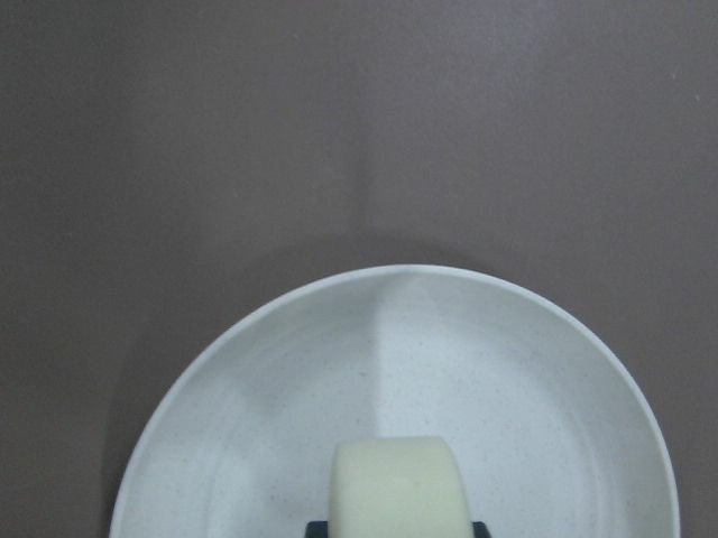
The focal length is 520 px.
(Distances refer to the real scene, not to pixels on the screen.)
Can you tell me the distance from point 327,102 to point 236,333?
0.100 meters

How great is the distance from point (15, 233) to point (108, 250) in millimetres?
34

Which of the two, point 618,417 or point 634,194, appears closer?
point 618,417

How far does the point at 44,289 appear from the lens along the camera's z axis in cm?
19.5

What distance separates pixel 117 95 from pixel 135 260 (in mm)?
64

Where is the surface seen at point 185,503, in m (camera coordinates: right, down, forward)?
(-0.063, 0.084, 0.188)

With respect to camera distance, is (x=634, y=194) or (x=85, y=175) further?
(x=634, y=194)

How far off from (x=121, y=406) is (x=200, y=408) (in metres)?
0.037

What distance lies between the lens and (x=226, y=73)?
20.7 centimetres

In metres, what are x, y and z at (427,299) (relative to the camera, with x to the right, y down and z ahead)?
(0.027, 0.011, 0.202)

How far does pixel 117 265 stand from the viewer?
0.199 m

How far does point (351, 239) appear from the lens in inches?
8.31

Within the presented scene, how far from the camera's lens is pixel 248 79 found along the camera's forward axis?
0.208 metres

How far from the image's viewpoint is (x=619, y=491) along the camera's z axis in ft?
0.681

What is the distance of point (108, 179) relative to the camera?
0.653 ft

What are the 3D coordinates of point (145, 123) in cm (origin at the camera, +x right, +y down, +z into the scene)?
(-8.3, -5.7, 20.1)

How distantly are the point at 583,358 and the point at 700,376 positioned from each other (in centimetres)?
7.2

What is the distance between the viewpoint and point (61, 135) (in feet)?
0.647

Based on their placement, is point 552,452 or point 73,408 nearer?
point 73,408

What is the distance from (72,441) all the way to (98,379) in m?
0.025

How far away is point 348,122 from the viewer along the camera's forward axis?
21.3 centimetres
